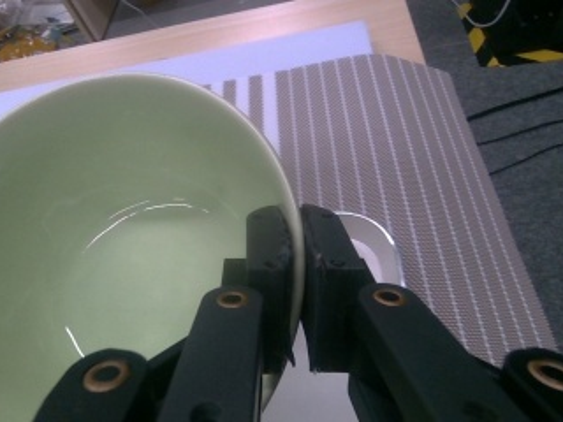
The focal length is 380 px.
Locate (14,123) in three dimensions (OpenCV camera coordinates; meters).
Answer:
(-0.094, -0.031, 0.128)

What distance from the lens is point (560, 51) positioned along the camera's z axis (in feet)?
3.852

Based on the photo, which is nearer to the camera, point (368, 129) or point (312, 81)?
point (368, 129)

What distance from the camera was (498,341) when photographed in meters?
0.205

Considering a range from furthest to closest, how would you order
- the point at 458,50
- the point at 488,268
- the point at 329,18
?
the point at 458,50 → the point at 329,18 → the point at 488,268

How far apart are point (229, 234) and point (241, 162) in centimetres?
4.8

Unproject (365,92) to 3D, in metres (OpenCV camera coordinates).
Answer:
(0.062, -0.089, 0.293)

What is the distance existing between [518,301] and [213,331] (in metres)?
0.220

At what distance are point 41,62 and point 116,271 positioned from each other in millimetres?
396

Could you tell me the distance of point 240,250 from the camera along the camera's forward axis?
0.165m

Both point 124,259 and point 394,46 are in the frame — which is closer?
point 124,259

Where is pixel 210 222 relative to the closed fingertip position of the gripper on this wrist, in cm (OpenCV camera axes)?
(-3.3, -0.2, 5.7)

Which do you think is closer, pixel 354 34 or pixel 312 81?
pixel 312 81

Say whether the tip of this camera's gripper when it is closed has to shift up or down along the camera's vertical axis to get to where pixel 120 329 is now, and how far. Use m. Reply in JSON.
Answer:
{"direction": "down", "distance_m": 0.046}

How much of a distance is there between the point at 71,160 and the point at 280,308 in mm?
123

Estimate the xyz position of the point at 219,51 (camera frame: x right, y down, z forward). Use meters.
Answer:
(-0.058, -0.147, 0.351)

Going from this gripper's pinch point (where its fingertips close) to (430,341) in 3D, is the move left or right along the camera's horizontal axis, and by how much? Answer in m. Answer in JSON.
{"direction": "right", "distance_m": 0.022}

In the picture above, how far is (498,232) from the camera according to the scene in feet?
0.817

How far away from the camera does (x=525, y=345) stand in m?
0.210

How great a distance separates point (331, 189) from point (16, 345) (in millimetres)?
188

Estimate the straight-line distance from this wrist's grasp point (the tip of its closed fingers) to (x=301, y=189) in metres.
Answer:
0.147

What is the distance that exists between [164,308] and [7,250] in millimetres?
69

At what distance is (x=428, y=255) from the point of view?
223 millimetres

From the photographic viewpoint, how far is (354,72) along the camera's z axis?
0.305 m

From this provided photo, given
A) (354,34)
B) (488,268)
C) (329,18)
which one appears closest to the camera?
(488,268)

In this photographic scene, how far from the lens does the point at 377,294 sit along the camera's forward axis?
2.85 inches

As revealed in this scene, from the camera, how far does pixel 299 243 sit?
0.296 feet
